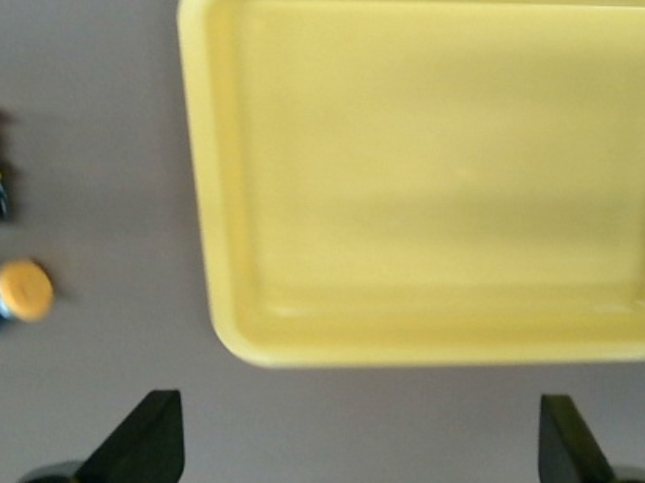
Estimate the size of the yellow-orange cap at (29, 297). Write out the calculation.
Actual size ≈ 4.2 cm
Edge pixels: (11, 262), (40, 319)
Size in the image = √((40 - 11)² + (319 - 262)²) = 64 px
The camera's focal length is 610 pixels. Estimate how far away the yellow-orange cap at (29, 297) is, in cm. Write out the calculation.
Depth = focal length · actual size / size in the image = 610 · 4.2 / 64 = 40.0 cm
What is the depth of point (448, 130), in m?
0.386
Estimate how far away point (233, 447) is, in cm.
47.1
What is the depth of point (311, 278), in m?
0.420
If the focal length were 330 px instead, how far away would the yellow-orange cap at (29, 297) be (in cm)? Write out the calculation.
Depth = focal length · actual size / size in the image = 330 · 4.2 / 64 = 21.7 cm
